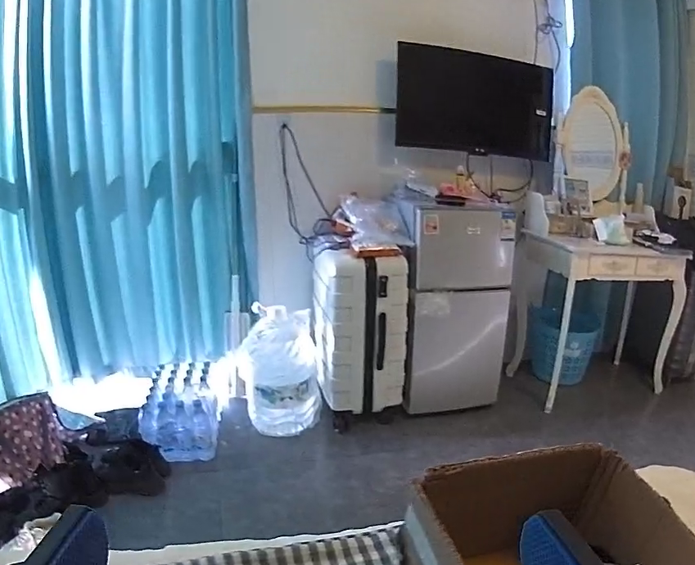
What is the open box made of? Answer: It seems to be made of brown cardboard.
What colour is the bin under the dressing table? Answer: Light blue
In the actual world, the white suitcase seen at (x=362, y=332) is how far from the small fridge seen at (x=460, y=307)? Write numbers in words. Answer: Thirty-seven centimetres.
The white suitcase seen at (x=362, y=332) or the surface at (x=278, y=277): which one is nearer the camera? Answer: The white suitcase seen at (x=362, y=332).
What depth would a depth sensor at the camera report for the small fridge seen at (x=460, y=307)? Write numbers in words. Answer: One hundred seventy-nine centimetres.
How far away does the surface at (x=417, y=62) sit from the point where this was shot? Write numbers in words. Answer: One hundred eighty-two centimetres.
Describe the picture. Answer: A room with blue-green curtains, a wall-mounted TV, a fridge, a suitcase, packs of bottled water, a dressing table with a mirror, and an open box in the foreground.
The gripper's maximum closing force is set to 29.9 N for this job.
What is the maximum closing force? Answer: 29.9 N
